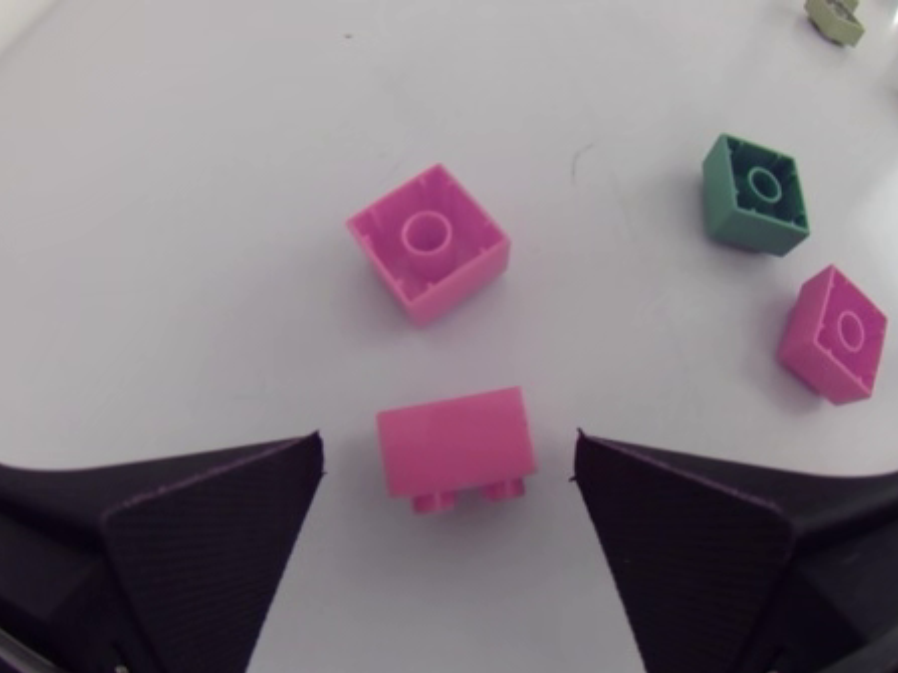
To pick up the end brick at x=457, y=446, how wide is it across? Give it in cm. 1.9 centimeters
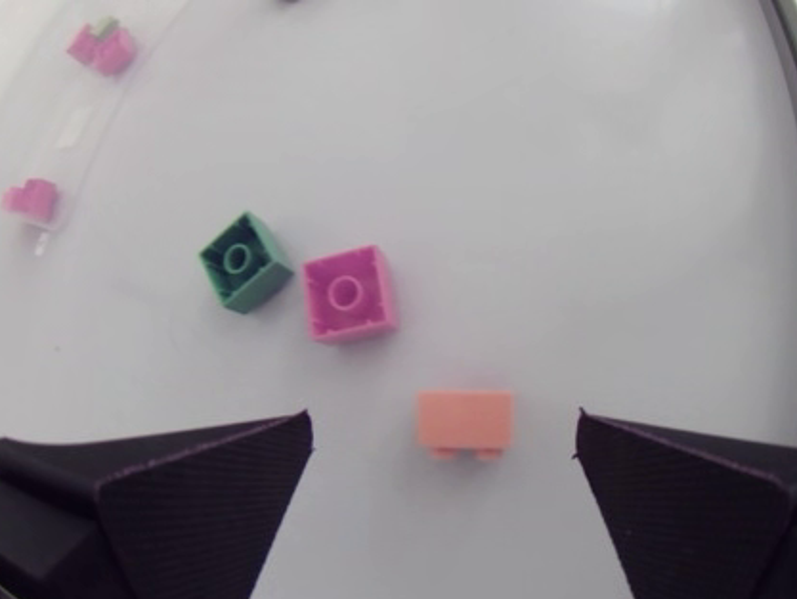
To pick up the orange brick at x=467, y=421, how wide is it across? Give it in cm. 2.0 centimeters
